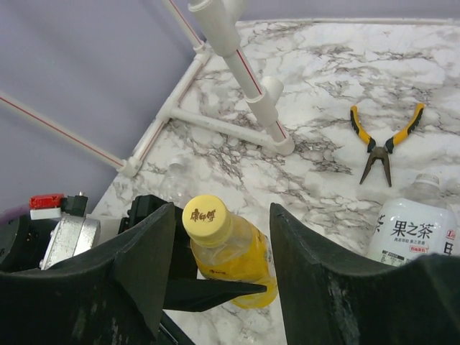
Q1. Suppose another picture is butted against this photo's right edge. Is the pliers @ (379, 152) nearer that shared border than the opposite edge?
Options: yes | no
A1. yes

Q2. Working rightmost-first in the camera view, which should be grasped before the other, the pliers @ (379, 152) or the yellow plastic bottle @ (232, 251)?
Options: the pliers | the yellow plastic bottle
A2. the pliers

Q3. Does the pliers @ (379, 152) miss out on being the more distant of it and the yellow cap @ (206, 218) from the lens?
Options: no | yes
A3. no

